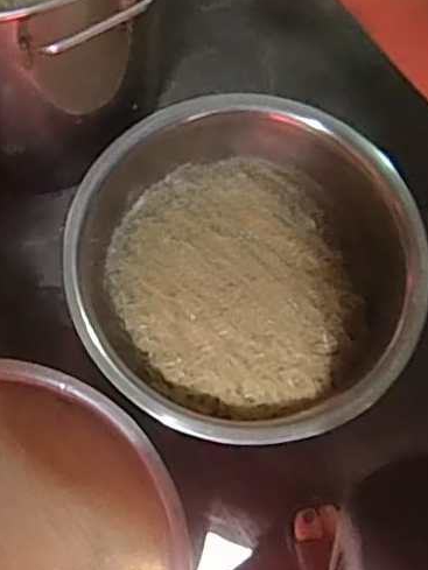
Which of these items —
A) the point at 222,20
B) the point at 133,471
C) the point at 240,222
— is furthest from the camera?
the point at 222,20

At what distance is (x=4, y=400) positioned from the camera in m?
0.636

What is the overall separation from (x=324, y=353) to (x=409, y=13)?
0.438 meters

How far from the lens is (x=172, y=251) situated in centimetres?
73.6

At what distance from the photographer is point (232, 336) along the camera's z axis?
0.716m

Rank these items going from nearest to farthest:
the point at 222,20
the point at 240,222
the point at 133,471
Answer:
the point at 133,471 → the point at 240,222 → the point at 222,20

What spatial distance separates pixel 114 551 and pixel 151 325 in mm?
237

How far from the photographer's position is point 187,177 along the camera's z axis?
82.2 centimetres

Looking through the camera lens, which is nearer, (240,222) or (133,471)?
(133,471)

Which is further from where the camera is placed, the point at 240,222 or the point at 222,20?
the point at 222,20

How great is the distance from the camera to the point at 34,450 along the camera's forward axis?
630mm

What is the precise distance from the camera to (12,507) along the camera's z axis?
2.010ft

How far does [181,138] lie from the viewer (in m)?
0.826

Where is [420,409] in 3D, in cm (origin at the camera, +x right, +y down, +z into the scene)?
(25.8, 16.1, 89.9)

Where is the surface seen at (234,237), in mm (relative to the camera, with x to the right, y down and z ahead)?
(20, -49, 746)

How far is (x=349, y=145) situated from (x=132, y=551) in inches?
18.33

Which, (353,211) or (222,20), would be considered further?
(222,20)

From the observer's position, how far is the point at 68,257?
2.282ft

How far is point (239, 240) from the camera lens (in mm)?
744

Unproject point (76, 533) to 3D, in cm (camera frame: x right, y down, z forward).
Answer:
(-12.9, 23.4, 61.7)

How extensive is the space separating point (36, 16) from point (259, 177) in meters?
0.346

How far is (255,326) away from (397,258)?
166mm

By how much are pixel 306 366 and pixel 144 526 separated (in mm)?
236
